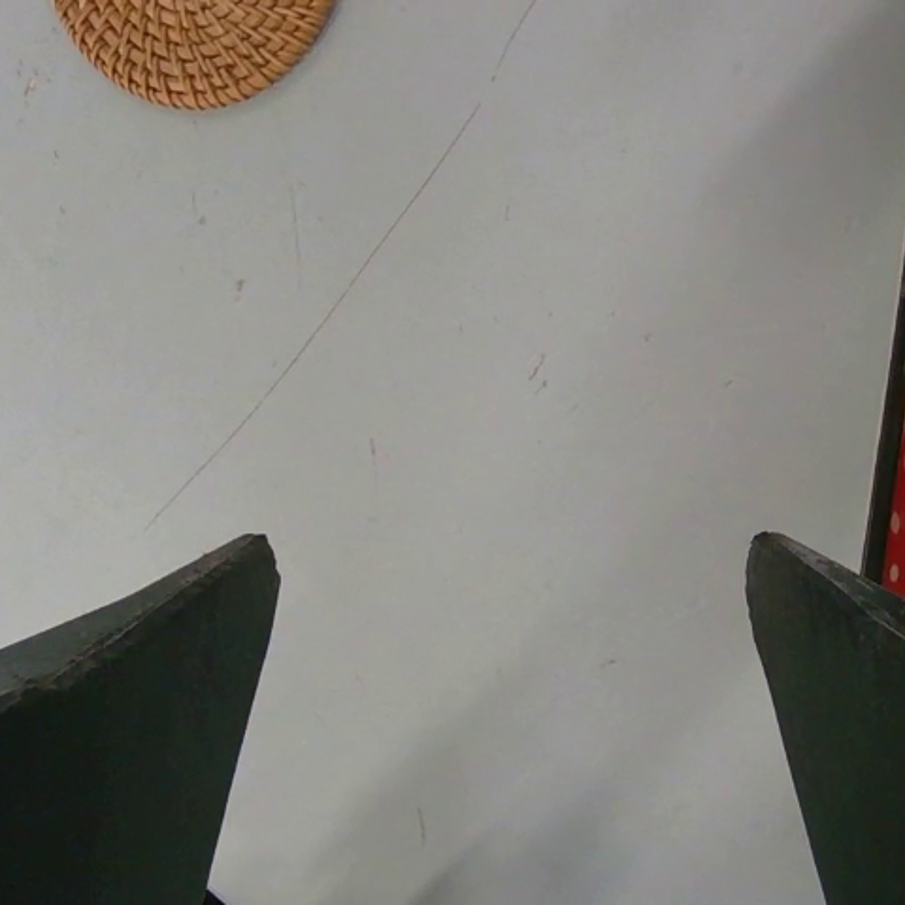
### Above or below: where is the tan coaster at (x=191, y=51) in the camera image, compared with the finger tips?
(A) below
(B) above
(B)

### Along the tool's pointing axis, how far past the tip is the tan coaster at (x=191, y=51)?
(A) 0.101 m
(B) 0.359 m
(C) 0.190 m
(C)

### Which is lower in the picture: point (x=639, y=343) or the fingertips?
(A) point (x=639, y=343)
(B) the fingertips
(B)

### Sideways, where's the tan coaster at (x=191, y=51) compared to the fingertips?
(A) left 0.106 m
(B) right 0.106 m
(A)

